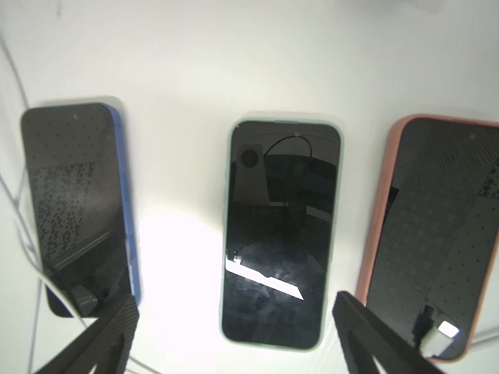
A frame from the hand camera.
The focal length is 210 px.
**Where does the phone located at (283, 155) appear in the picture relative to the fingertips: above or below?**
above

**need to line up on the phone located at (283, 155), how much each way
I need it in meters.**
0.032 m right, then 0.042 m up

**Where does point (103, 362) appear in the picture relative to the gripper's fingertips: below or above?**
below

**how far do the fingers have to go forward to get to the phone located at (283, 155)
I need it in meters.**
0.071 m

